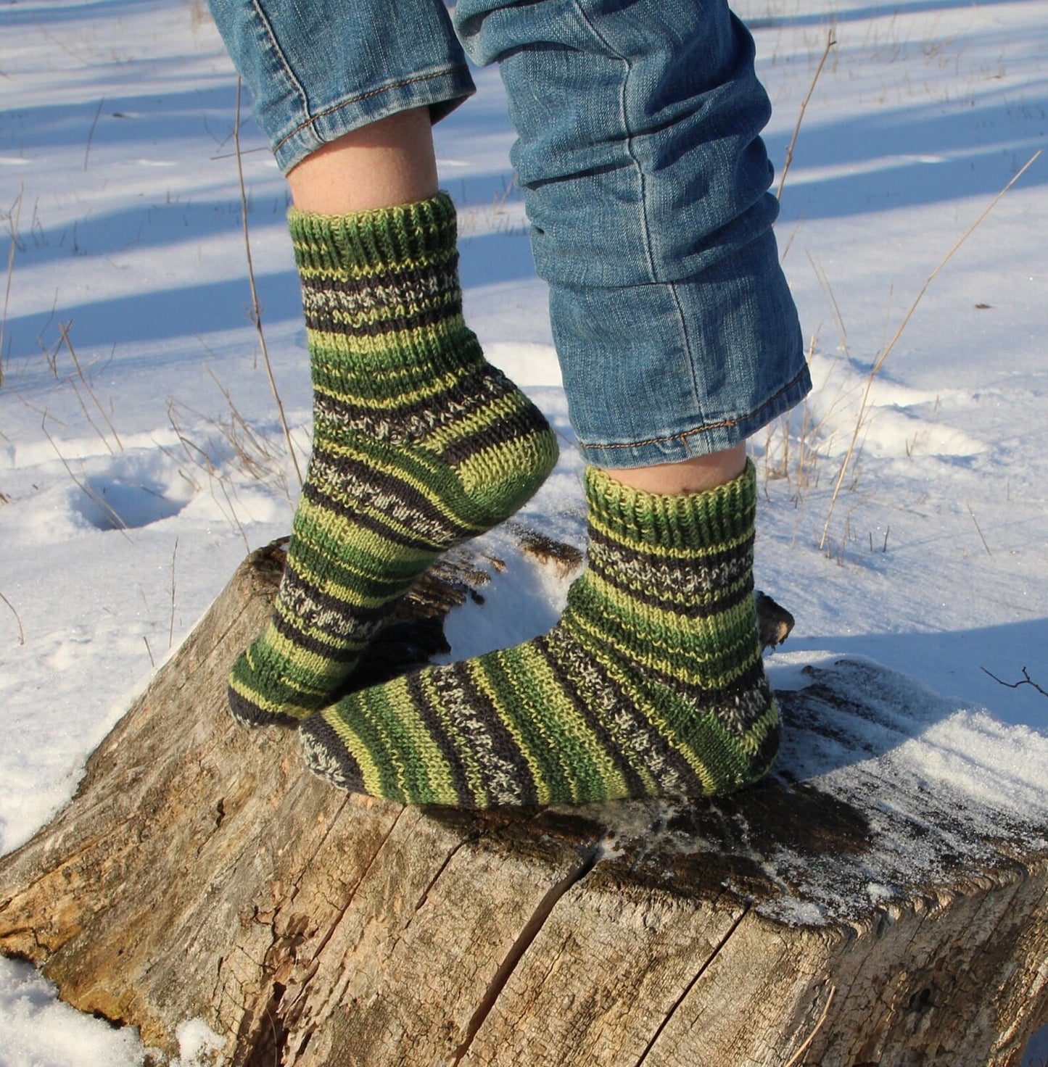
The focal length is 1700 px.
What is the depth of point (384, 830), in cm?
80.7
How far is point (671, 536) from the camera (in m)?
0.767
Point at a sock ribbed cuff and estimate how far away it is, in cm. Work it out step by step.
Location: (672, 511)
Opposite edges: (589, 509), (756, 513)
Size in the image = sqrt((756 - 589)**2 + (513 - 509)**2) = 167 px
Physical size ~ 7.6 cm
Depth = focal length * physical size / size in the image = 1700 * 7.6 / 167 = 77.4 cm
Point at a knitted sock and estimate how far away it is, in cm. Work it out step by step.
Location: (383, 446)
Opposite edges: (294, 723), (439, 198)
Size in the image = sqrt((439 - 294)**2 + (723 - 198)**2) = 545 px
Physical size ~ 27.1 cm
Depth = focal length * physical size / size in the image = 1700 * 27.1 / 545 = 84.5 cm
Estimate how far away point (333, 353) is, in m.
0.823
